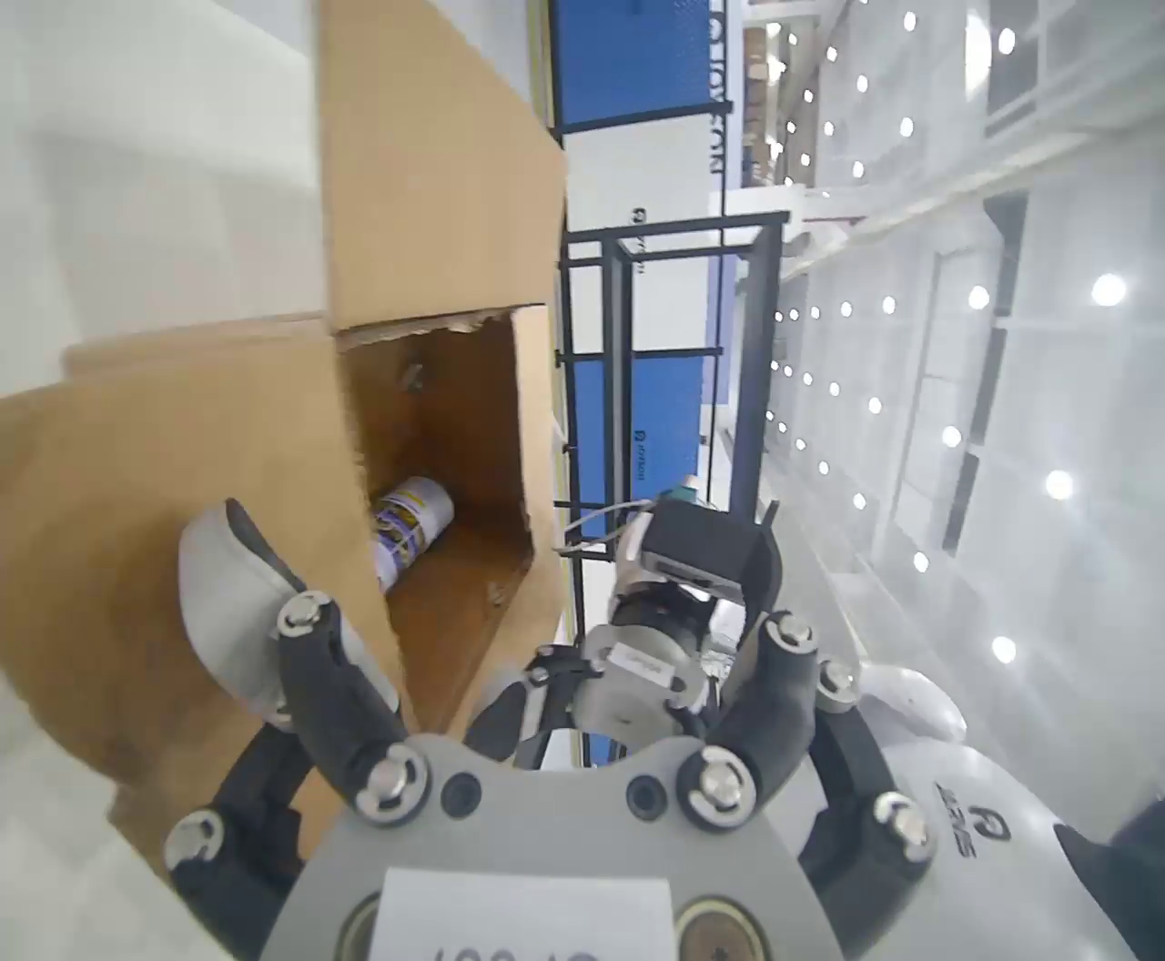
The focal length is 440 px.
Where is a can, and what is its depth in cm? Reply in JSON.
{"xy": [411, 526], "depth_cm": 37.5}
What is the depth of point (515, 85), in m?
2.185
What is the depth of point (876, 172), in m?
4.021
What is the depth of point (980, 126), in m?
2.907
